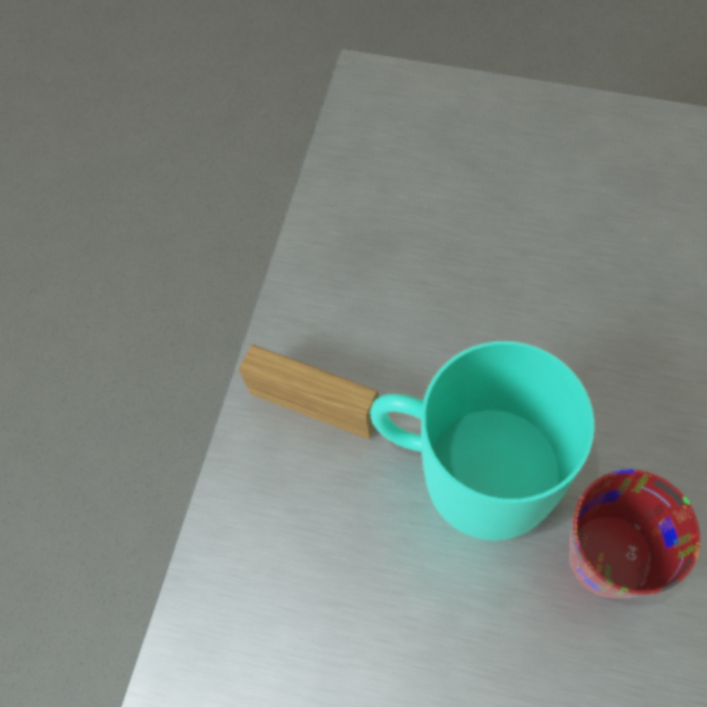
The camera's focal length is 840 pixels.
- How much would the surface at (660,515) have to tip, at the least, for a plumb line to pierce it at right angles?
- roughly 82°
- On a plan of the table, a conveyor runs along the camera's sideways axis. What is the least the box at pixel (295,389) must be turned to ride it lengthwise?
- roughly 24°
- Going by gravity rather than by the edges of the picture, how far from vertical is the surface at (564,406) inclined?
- roughly 1°
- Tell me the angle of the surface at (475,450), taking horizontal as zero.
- roughly 0°
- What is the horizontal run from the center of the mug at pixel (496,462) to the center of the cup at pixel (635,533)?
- roughly 8.6 centimetres
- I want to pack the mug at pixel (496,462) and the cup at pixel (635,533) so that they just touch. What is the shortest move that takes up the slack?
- roughly 0.8 centimetres
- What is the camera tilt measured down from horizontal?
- roughly 65°
